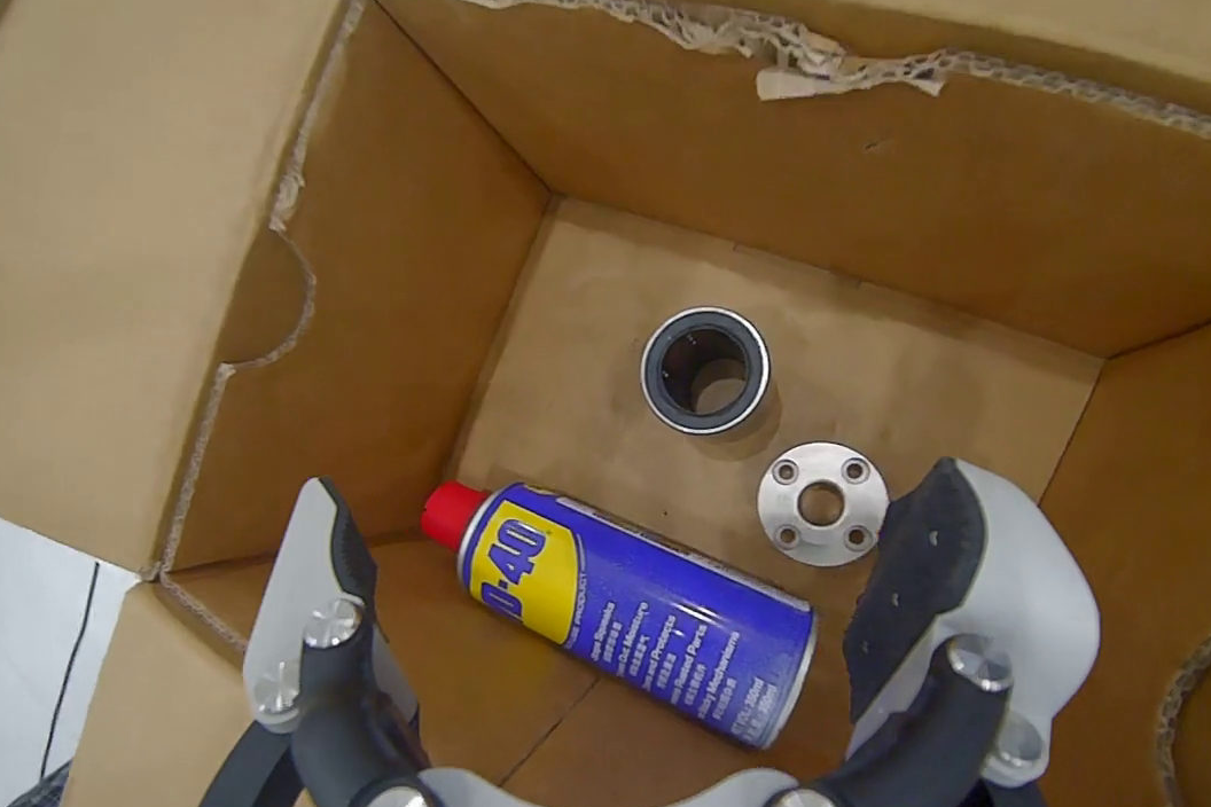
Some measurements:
Confirm or deny: the blue spray can at pixel x=685, y=627 is wider than 0.03 m. -> yes
What's the straight distance from the blue spray can at pixel x=685, y=627 over to the round metal flange at pixel x=822, y=498? -> 0.088 m
Along whichever side is longest, how long is the blue spray can at pixel x=685, y=627? -> 0.193 m
I need to know which is nearer the camera, the cardboard box at pixel x=1052, y=220 or the blue spray can at pixel x=685, y=627. -> the cardboard box
